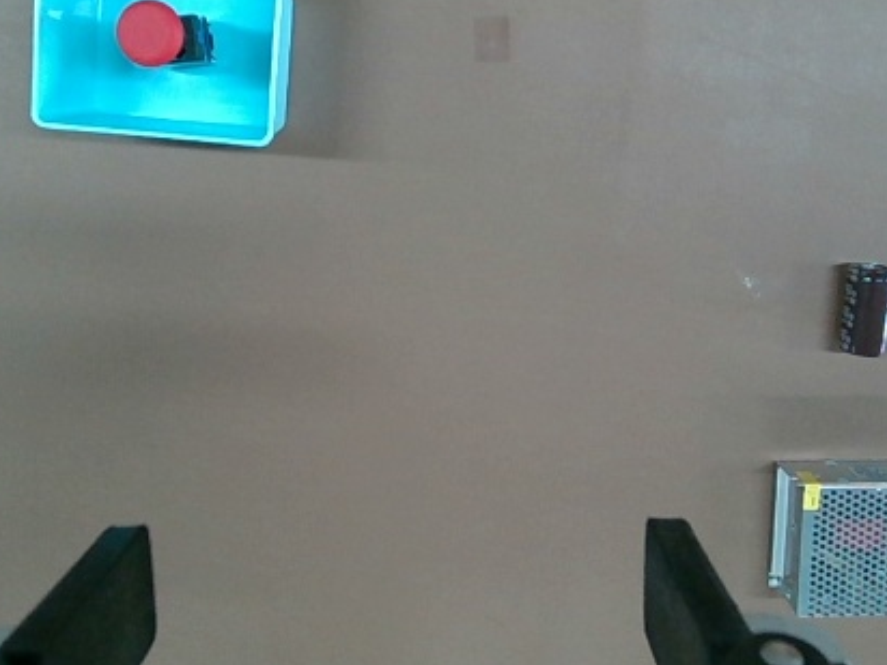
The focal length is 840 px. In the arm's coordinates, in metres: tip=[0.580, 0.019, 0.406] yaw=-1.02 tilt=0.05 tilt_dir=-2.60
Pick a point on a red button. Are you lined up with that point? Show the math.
Red button: pixel (151, 35)
Where the gripper would land: (442, 234)
Gap right in the picture: about -0.162 m
Gap up in the picture: about 0.131 m
Picture right, in the arm's axes = (cos(yaw), sin(yaw)) = (cos(-1.02), sin(-1.02)) = (0.523, -0.852)
Picture up, in the arm's axes = (-sin(yaw), cos(yaw)) = (0.852, 0.523)
Move = gap right * picture right + gap up * picture up = -0.162 * (0.523, -0.852) + 0.131 * (0.852, 0.523) = (0.027, 0.207) m
Goal = tip + move = (0.580, 0.019) + (0.027, 0.207) = (0.607, 0.226) m
Length of the move = sqrt(0.027^2 + 0.207^2) = 0.209 m
Lined up (within 0.02 m)? 0.209 >= 0.02, so no
